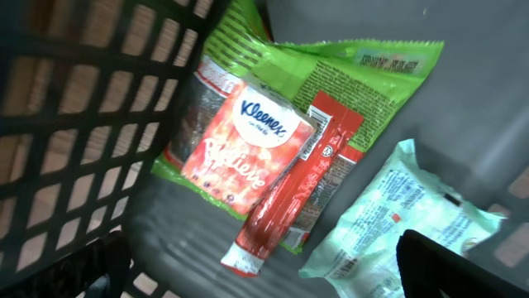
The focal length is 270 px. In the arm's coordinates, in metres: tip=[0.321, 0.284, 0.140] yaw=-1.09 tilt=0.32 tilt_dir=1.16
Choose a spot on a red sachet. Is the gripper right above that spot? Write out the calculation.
Red sachet: pixel (285, 194)
Spot straight below the gripper: (291, 174)
Error right in the image ≈ -0.003 m
Error up in the image ≈ -0.015 m
Image right, in the arm's axes = (cos(yaw), sin(yaw)) = (cos(-1.09), sin(-1.09)) = (0.462, -0.887)
Image up, in the arm's axes = (-sin(yaw), cos(yaw)) = (0.887, 0.462)
Move = error right · image right + error up · image up = -0.003 · (0.462, -0.887) + (-0.015) · (0.887, 0.462) = (-0.015, -0.004) m
Target = tip + move = (0.321, 0.284) + (-0.015, -0.004) = (0.306, 0.280) m
Distance to move = √((-0.015)² + (-0.004)²) = 0.016 m
Lined up (within 0.02 m)? 0.016 < 0.02, so yes
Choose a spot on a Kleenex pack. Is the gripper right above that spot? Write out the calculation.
Kleenex pack: pixel (249, 141)
Spot straight below the gripper: (291, 174)
Error right in the image ≈ -0.021 m
Error up in the image ≈ 0.027 m
Image right, in the arm's axes = (cos(yaw), sin(yaw)) = (cos(-1.09), sin(-1.09)) = (0.462, -0.887)
Image up, in the arm's axes = (-sin(yaw), cos(yaw)) = (0.887, 0.462)
Move = error right · image right + error up · image up = -0.021 · (0.462, -0.887) + 0.027 · (0.887, 0.462) = (0.014, 0.031) m
Target = tip + move = (0.321, 0.284) + (0.014, 0.031) = (0.335, 0.315) m
Distance to move = √(0.014² + 0.031²) = 0.034 m
Lined up (within 0.02 m)? 0.034 ≥ 0.02, so no
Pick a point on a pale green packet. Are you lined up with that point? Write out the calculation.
Pale green packet: pixel (397, 223)
Spot straight below the gripper: (291, 174)
Error right in the image ≈ 0.073 m
Error up in the image ≈ -0.033 m
Image right, in the arm's axes = (cos(yaw), sin(yaw)) = (cos(-1.09), sin(-1.09)) = (0.462, -0.887)
Image up, in the arm's axes = (-sin(yaw), cos(yaw)) = (0.887, 0.462)
Move = error right · image right + error up · image up = 0.073 · (0.462, -0.887) + (-0.033) · (0.887, 0.462) = (0.004, -0.080) m
Target = tip + move = (0.321, 0.284) + (0.004, -0.080) = (0.325, 0.204) m
Distance to move = √(0.004² + (-0.080)²) = 0.080 m
Lined up (within 0.02 m)? 0.080 ≥ 0.02, so no
